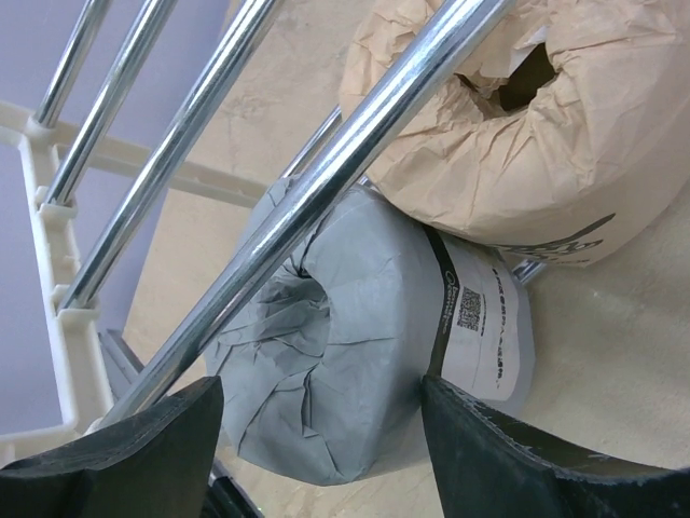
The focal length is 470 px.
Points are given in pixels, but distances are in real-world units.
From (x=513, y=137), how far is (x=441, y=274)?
49 millimetres

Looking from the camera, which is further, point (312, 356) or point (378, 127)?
point (312, 356)

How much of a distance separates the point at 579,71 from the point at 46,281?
0.19 m

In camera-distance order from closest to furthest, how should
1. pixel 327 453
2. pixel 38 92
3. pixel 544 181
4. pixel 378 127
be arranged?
pixel 378 127
pixel 544 181
pixel 327 453
pixel 38 92

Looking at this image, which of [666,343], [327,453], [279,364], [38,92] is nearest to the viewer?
[327,453]

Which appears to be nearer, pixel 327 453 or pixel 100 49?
pixel 327 453

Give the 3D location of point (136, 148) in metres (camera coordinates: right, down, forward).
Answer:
(-0.124, -0.066, 0.273)

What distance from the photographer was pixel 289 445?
14.8 cm

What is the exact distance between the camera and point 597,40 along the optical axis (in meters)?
0.10

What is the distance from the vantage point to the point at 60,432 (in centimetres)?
14.3

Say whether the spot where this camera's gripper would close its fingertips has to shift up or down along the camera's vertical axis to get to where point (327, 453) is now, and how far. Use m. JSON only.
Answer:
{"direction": "down", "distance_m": 0.020}

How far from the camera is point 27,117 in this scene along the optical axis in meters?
0.23

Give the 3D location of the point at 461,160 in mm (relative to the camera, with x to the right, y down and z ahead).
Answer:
(33, -28, 136)

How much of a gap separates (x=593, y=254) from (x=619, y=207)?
0.06m

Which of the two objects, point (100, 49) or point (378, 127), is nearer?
point (378, 127)

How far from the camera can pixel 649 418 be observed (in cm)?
21.6

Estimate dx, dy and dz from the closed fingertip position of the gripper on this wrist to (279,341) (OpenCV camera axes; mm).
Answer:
(-15, -9, 19)

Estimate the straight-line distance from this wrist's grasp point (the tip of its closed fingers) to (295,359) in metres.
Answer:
0.02

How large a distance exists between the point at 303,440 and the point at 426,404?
0.139ft

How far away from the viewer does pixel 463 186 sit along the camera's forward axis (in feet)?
0.44

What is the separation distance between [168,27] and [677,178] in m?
0.47

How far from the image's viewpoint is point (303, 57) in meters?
0.40

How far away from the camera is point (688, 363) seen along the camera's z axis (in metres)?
0.21

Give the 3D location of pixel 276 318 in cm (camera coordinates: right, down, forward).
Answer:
(-2.5, 2.2, 16.7)

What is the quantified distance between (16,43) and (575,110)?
46.5 centimetres

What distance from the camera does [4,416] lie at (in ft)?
1.67

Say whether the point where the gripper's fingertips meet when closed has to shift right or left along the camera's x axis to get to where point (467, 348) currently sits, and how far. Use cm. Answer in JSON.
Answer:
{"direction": "right", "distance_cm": 5.0}
